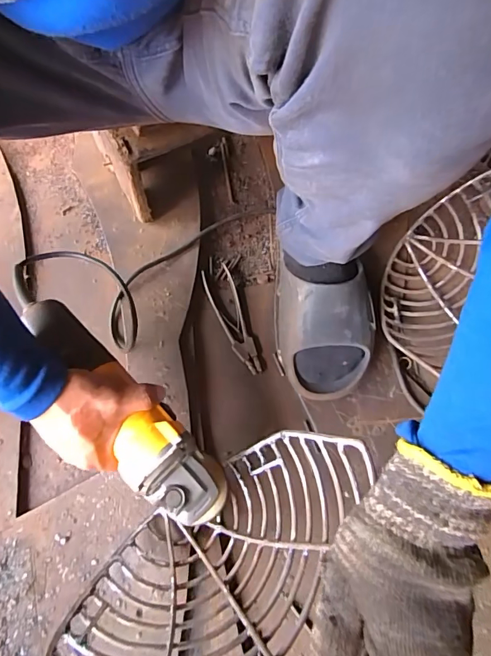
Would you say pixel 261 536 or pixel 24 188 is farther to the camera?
pixel 24 188

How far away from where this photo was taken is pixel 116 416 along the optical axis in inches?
15.08

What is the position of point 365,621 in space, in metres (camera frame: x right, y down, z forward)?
(0.073, 0.180, 0.278)

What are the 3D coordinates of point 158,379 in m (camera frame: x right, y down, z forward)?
(-0.108, 0.063, 0.531)

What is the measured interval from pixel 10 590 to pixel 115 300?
334 millimetres

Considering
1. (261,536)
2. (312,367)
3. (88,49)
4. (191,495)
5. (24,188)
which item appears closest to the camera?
(88,49)

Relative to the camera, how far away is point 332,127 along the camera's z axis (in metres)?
0.21

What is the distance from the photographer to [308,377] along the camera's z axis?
50.4 centimetres

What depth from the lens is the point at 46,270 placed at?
0.60 metres

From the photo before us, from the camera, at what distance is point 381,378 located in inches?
21.21

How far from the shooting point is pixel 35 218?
0.63 meters

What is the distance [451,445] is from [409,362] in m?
0.30

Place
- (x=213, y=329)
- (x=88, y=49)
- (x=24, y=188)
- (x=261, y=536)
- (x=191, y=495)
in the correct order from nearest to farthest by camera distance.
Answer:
1. (x=88, y=49)
2. (x=191, y=495)
3. (x=261, y=536)
4. (x=213, y=329)
5. (x=24, y=188)

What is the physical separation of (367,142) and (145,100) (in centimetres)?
27.6

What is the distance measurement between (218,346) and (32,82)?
350 millimetres

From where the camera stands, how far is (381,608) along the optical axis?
0.858 ft

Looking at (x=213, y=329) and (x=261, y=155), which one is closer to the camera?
(x=213, y=329)

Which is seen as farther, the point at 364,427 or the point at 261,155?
the point at 261,155

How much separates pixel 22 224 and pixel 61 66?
32.8 centimetres

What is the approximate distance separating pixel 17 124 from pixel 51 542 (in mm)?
418

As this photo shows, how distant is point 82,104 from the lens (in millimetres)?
385

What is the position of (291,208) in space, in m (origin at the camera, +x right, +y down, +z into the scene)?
(0.048, -0.126, 0.444)

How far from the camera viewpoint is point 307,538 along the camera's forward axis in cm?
38.4
